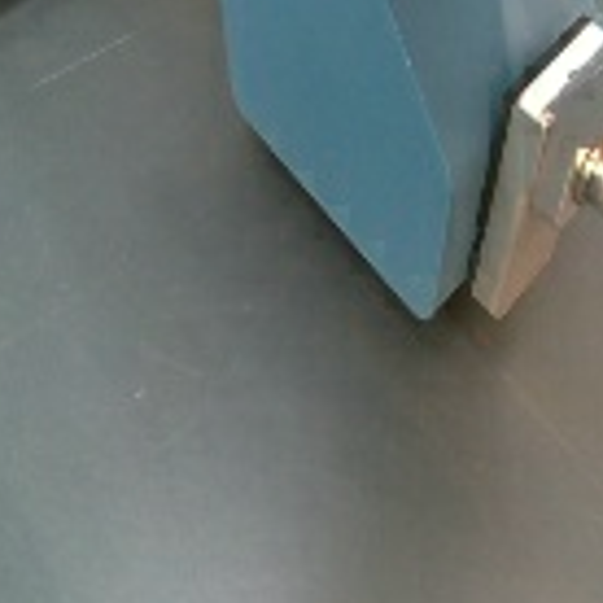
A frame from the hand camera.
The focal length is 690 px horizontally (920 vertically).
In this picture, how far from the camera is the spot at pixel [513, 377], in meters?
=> 0.141 meters
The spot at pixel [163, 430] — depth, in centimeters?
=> 14.1 centimeters
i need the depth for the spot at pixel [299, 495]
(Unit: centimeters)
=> 13.4 centimeters
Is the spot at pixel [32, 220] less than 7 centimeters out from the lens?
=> no
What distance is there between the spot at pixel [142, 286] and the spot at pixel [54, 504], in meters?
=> 0.039 meters
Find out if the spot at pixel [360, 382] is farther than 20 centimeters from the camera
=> no
